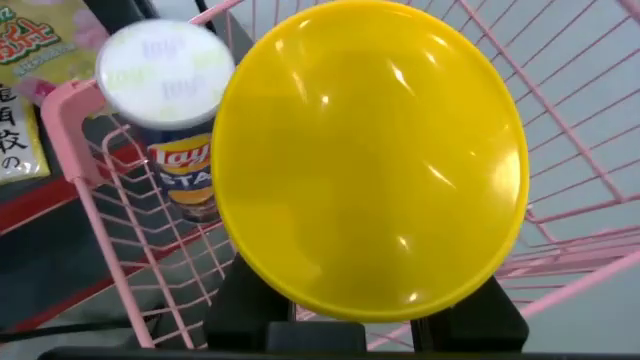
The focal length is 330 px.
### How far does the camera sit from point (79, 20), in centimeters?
38 centimeters

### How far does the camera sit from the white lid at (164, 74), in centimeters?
19 centimeters

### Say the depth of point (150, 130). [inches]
7 inches

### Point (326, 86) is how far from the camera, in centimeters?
8 centimeters

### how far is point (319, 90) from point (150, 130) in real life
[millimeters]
144 millimeters

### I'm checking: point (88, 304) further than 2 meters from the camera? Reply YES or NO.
NO

